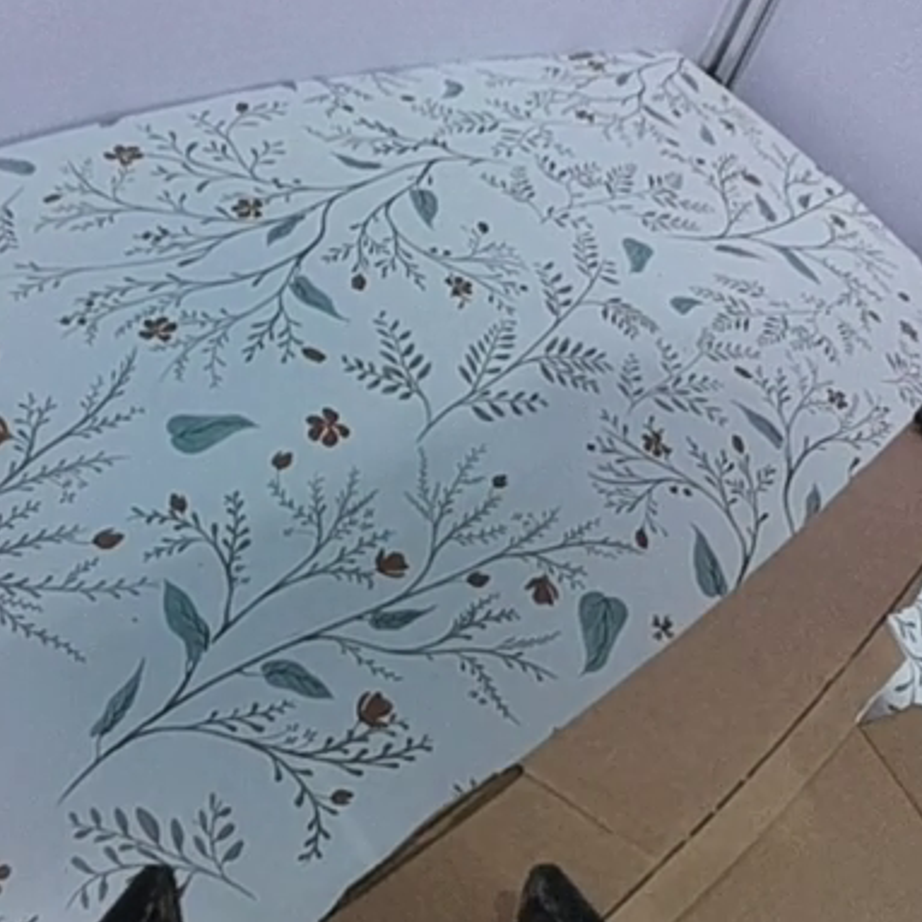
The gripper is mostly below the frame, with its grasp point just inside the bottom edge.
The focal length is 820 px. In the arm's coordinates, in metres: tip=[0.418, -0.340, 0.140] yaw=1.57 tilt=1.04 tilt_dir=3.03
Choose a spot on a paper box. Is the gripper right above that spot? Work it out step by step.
Paper box: pixel (807, 870)
Where the gripper would land: (349, 911)
Gap right in the image ≈ 0.190 m
Gap up in the image ≈ 0.012 m
Image right, in the arm's axes = (cos(yaw), sin(yaw)) = (cos(1.57), sin(1.57)) = (0.001, 1.000)
Image up, in the arm's axes = (-sin(yaw), cos(yaw)) = (-1.000, 0.001)
Move = gap right * image right + gap up * image up = 0.190 * (0.001, 1.000) + 0.012 * (-1.000, 0.001) = (-0.012, 0.190) m
Goal = tip + move = (0.418, -0.340) + (-0.012, 0.190) = (0.406, -0.150) m
Distance to move = sqrt((-0.012)^2 + 0.190^2) = 0.190 m
Lined up (within 0.02 m)? 0.190 >= 0.02, so no
